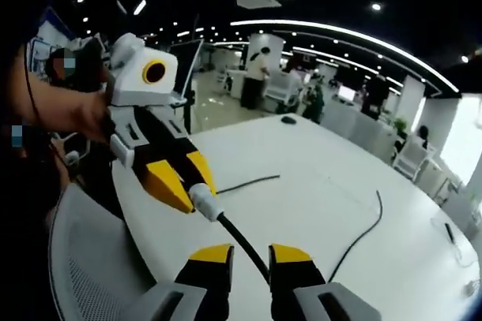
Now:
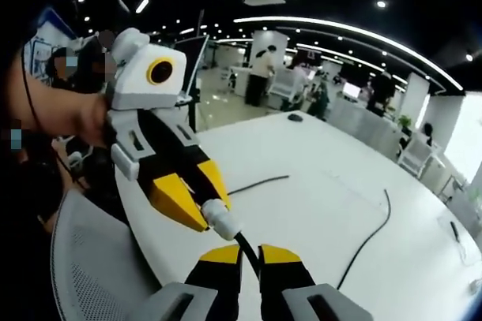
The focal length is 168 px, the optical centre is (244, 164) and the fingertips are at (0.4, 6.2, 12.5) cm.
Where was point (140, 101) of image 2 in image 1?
[136, 98]
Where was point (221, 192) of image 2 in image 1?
[207, 179]
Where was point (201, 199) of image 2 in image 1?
[189, 185]
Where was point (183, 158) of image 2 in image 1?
[174, 148]
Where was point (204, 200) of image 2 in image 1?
[191, 185]
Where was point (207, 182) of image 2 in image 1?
[194, 169]
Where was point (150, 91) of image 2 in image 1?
[145, 89]
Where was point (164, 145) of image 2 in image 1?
[157, 136]
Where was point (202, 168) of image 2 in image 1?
[191, 157]
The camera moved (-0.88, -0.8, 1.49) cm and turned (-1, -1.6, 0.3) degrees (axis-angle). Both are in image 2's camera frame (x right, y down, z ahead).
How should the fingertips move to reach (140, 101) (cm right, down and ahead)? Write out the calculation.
In image 1: (136, 98)
Lens distortion: too large to triangulate
Depth ≈ 13.1 cm
Right of the camera ≈ -10.1 cm
Down from the camera ≈ -6.1 cm
From the fingertips = (right, down, depth) − fingertips = (-10.1, -6.1, 13.1) − (0.4, 6.2, 12.5) = (-10.5, -12.3, 0.6) cm
Between the fingers? no
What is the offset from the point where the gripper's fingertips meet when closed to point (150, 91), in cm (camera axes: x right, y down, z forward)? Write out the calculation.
In image 1: (145, 89)
Lens distortion: too large to triangulate
Depth ≈ 13.2 cm
Right of the camera ≈ -9.1 cm
Down from the camera ≈ -7.1 cm
From the fingertips = (right, down, depth) − fingertips = (-9.1, -7.1, 13.2) − (0.4, 6.2, 12.5) = (-9.5, -13.3, 0.7) cm
Between the fingers? no
